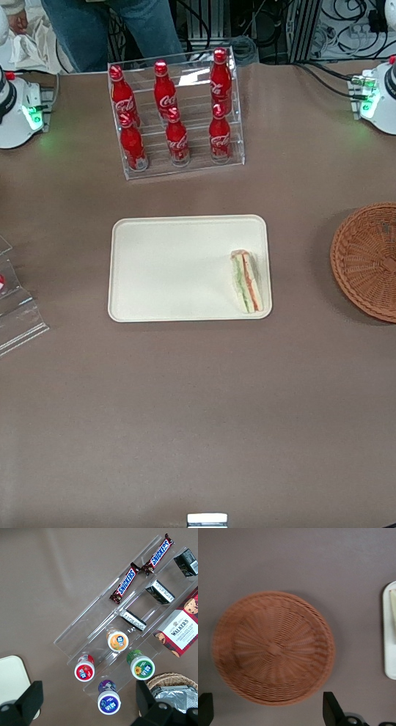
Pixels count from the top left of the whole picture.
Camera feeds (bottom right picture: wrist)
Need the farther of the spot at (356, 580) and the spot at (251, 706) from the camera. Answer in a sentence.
The spot at (251, 706) is further away.

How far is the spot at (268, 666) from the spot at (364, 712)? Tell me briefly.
About 12.5 inches apart.

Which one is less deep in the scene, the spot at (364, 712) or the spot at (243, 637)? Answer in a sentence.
The spot at (243, 637) is closer.

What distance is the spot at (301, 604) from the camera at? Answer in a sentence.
That's 16.8 inches.

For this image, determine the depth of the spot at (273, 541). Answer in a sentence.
I'd estimate 17.4 inches.

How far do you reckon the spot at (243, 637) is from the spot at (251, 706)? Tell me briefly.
8.7 inches or so.

